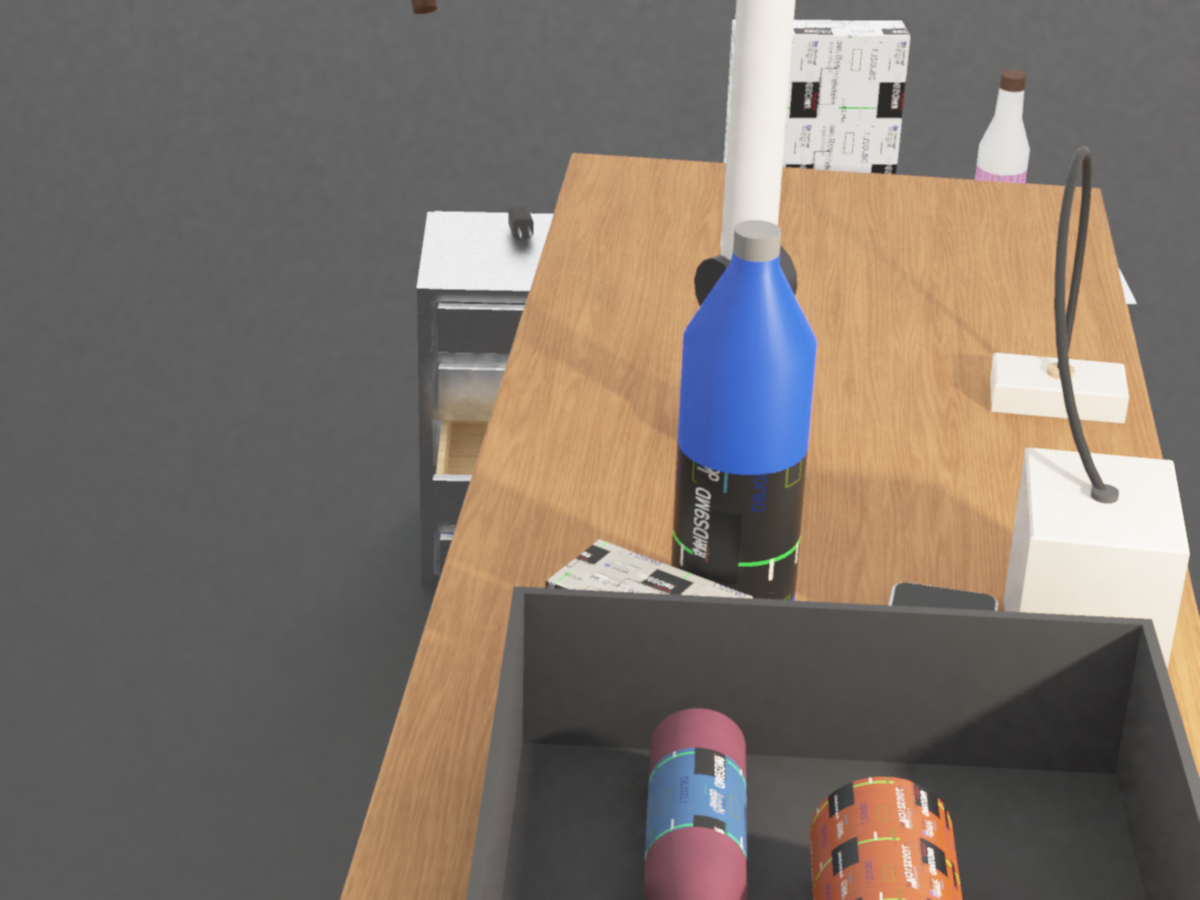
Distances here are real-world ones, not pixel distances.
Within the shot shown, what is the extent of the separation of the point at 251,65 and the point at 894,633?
327.6 centimetres

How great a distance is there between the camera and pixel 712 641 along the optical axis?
4.573 feet

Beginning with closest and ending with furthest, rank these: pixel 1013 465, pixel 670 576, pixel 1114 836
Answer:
pixel 1114 836, pixel 670 576, pixel 1013 465

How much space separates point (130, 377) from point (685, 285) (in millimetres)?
1432

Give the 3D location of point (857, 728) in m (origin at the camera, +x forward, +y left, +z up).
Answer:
(1.422, -0.166, -0.179)

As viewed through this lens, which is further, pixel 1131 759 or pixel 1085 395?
pixel 1085 395

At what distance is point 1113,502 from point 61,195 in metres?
2.716

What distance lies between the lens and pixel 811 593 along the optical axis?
1.609 m

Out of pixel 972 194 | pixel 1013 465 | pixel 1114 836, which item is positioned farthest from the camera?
pixel 972 194

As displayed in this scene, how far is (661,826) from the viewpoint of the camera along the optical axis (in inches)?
50.86

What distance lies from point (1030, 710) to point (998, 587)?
0.226m

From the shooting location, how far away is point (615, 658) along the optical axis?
1404 millimetres

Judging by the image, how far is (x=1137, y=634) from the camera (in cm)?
137.6

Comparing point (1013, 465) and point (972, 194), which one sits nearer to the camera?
point (1013, 465)

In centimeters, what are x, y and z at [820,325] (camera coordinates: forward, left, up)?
(199.0, -19.9, 11.2)

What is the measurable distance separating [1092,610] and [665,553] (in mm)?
337

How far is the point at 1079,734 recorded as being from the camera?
1.416 metres

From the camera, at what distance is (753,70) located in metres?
1.622

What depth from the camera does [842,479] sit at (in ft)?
5.752

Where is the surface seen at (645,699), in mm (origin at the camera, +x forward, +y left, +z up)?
(1419, -29, -160)

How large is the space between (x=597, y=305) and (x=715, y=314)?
0.599 meters

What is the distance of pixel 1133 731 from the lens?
1.382m
